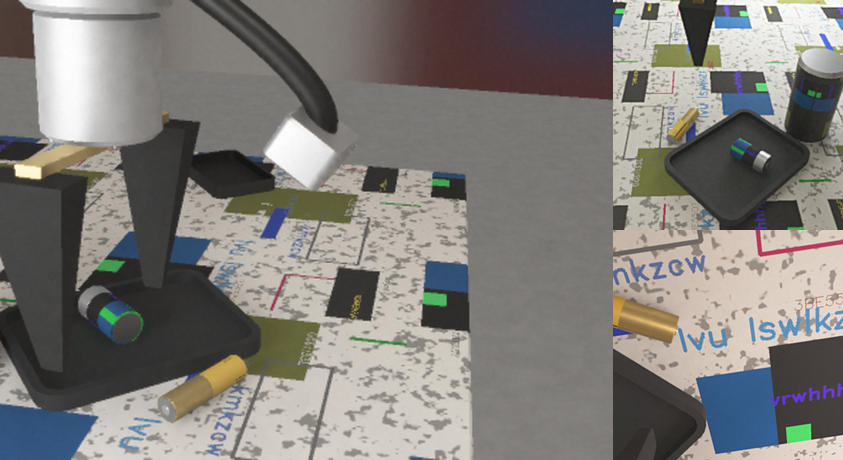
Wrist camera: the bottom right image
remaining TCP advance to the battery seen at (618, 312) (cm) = 7.5
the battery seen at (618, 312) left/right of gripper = left
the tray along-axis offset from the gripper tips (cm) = 8.7
